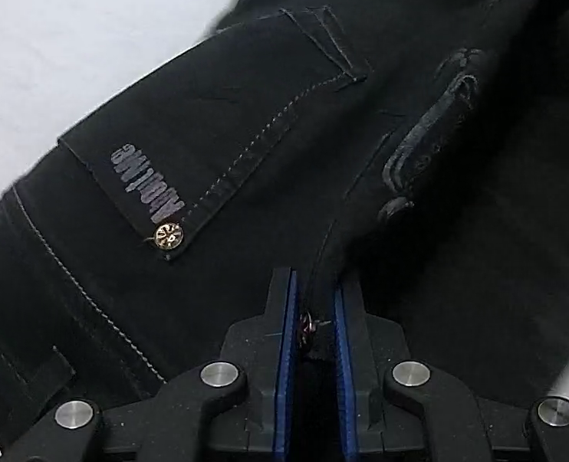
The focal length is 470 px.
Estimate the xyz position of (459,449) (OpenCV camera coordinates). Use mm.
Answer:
(28, 37, 69)

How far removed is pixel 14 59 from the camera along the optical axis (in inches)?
16.56

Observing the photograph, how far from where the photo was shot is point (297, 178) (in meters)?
0.208

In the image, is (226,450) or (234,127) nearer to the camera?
(226,450)

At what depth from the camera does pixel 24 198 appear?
0.219m

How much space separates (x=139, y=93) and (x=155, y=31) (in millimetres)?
165

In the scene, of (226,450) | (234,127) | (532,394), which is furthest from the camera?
(234,127)

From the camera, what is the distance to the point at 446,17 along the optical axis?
22.0 centimetres

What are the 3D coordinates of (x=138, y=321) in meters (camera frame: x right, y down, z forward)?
(-0.061, 0.039, 0.189)

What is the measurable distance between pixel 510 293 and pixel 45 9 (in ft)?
1.778

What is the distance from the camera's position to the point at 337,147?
20.9 centimetres

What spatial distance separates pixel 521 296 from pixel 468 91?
86 mm

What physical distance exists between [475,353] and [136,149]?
178mm

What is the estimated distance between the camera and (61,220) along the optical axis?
0.212 metres

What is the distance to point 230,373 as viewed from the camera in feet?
0.300

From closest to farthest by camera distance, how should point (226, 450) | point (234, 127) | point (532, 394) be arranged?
point (226, 450)
point (532, 394)
point (234, 127)

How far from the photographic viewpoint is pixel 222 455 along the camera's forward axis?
0.247 feet

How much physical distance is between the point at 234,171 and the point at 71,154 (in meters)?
0.090

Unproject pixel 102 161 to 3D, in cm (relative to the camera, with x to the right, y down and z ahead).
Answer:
(-9.1, -3.3, 22.1)

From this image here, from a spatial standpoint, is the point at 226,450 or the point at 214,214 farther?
the point at 214,214

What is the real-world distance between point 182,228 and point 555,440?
0.170 meters

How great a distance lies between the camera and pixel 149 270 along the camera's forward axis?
0.199m
